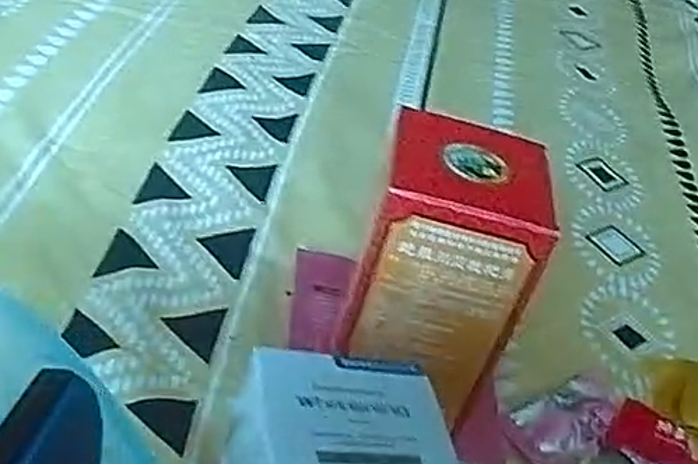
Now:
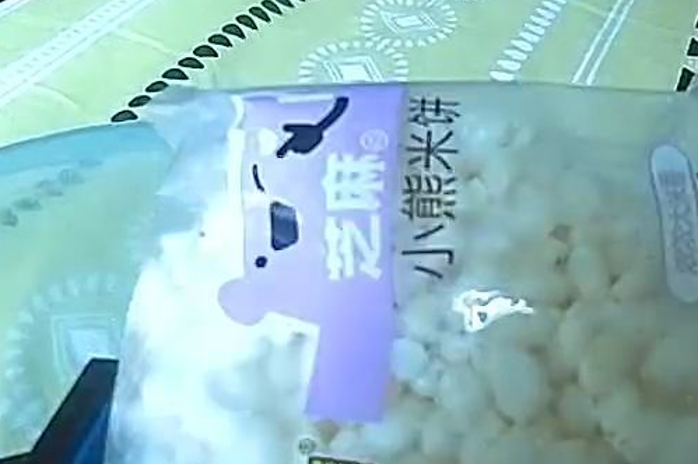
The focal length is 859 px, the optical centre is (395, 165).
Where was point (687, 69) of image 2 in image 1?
[219, 67]
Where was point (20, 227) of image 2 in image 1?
out of view
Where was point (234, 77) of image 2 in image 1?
out of view
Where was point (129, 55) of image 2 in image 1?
out of view
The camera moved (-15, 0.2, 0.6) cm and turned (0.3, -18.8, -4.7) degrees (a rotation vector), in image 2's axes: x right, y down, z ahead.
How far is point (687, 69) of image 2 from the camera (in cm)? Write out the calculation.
In image 1: (219, 67)
Lens distortion: too large to triangulate
Depth by eye ≈ 67.7 cm
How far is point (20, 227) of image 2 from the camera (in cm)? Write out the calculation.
In image 1: out of view, so can't triangulate
Depth by eye ≈ 38.3 cm
